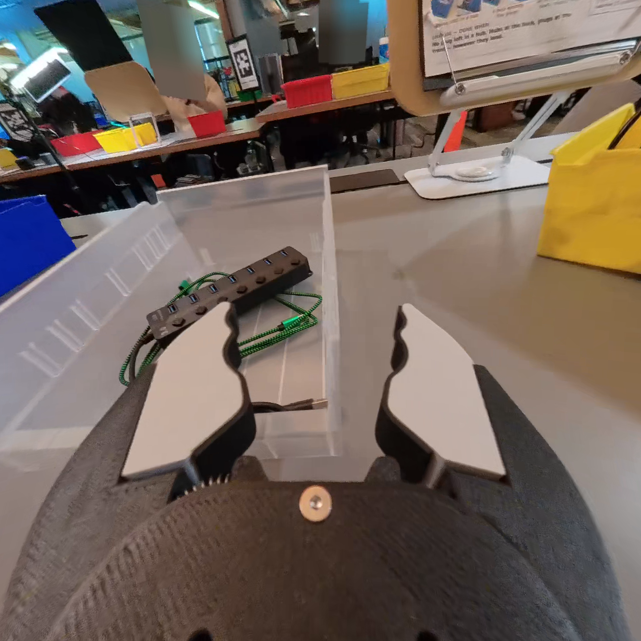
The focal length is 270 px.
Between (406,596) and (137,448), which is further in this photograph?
(137,448)

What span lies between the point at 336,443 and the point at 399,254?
0.260m

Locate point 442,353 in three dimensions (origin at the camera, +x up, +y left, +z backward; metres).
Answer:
(-0.011, -0.042, -0.092)

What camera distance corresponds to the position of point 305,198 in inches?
12.48

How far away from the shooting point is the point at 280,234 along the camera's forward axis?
35.0 centimetres

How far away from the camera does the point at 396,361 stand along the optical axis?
104 mm

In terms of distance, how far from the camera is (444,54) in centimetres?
33.1

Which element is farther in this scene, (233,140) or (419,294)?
(233,140)

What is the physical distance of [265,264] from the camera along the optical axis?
0.989 feet

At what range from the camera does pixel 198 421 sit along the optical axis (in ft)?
0.227

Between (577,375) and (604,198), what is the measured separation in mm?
157

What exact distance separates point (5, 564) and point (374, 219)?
0.482 m

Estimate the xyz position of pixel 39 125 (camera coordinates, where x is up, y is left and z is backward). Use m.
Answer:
(1.602, 2.310, -2.211)

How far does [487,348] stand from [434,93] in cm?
34.3

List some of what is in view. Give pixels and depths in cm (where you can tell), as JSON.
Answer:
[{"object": "green braided cable", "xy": [277, 333]}, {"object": "grey table", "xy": [468, 294], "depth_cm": 26.7}, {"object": "black USB hub", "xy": [230, 293], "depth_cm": 27.6}, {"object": "metal plug", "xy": [308, 404]}, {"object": "blue bin", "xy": [27, 236], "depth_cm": 47.3}, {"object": "white stand", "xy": [478, 173], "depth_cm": 46.9}]

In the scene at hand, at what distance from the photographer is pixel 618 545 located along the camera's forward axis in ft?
0.414

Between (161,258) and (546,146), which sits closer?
(161,258)

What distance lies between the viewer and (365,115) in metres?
1.589
